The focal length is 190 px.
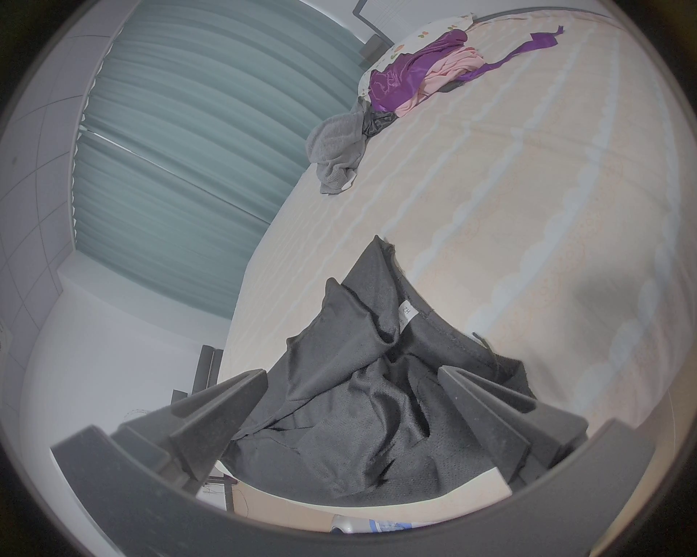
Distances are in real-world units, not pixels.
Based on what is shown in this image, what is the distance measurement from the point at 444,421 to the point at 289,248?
0.54 meters

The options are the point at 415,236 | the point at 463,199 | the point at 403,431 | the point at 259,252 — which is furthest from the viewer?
the point at 259,252

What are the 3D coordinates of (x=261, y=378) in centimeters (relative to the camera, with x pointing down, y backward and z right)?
(4.9, -8.1, -4.2)

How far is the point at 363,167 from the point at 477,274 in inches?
13.29

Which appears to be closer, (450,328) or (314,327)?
(450,328)

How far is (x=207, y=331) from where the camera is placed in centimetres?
203.9

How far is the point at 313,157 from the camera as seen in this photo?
40.2 cm

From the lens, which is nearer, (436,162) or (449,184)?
(449,184)

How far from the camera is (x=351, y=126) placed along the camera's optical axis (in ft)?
1.26

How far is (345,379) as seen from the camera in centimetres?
16.4

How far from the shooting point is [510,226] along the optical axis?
10.8 cm

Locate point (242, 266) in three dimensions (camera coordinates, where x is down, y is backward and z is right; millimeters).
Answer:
(-130, -1854, -1134)

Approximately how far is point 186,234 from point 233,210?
22.90 inches

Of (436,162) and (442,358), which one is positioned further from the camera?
(436,162)

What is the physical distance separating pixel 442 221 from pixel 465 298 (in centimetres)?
8.0

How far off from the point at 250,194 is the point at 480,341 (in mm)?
1759

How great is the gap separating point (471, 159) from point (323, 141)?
0.35 meters

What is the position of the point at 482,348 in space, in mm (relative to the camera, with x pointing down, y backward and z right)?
(43, -97, 83)

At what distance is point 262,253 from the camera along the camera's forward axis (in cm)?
99.5

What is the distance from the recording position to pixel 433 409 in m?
0.10

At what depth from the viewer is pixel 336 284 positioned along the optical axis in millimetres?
226

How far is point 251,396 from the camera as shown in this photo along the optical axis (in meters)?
0.07

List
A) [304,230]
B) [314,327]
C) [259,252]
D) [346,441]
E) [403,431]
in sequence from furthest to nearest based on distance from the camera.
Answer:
1. [259,252]
2. [304,230]
3. [314,327]
4. [346,441]
5. [403,431]
